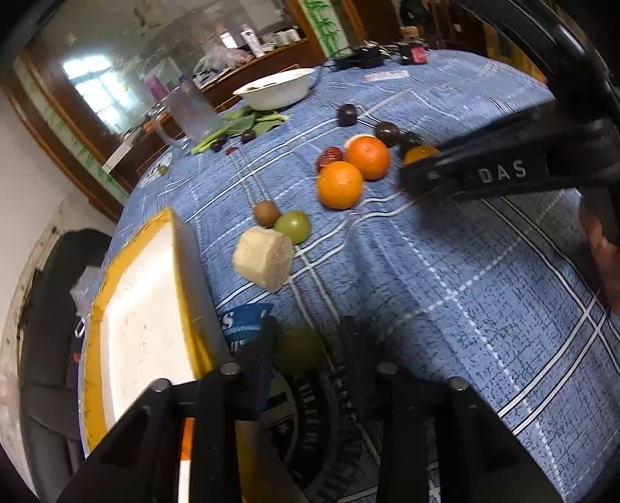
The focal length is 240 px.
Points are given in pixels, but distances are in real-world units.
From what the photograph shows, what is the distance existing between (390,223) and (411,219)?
15 millimetres

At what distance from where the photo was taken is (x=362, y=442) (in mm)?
89

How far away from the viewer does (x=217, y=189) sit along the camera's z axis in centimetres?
27.6

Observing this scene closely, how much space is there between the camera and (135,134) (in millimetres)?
833

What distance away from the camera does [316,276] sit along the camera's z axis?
154 mm

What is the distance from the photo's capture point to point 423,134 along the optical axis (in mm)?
191

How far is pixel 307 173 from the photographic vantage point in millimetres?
217

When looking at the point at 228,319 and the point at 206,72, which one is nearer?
the point at 228,319

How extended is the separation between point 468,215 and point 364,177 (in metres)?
0.09

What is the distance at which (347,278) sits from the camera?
0.475ft

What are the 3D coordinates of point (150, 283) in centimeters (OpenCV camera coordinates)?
(-18.0, 2.6, 22.8)

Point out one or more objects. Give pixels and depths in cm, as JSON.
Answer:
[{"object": "yellow box", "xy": [136, 329], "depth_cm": 20.0}, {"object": "blue tablecloth", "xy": [484, 271], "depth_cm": 11.1}, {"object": "green grape", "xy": [293, 226], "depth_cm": 16.3}]

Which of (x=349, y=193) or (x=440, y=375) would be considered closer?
(x=440, y=375)

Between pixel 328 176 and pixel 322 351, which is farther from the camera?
pixel 328 176

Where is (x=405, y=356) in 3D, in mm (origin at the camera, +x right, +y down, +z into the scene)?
(44, 44, 97)

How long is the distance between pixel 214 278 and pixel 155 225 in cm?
10.9

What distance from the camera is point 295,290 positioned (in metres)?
0.15

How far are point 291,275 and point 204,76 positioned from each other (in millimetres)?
1261
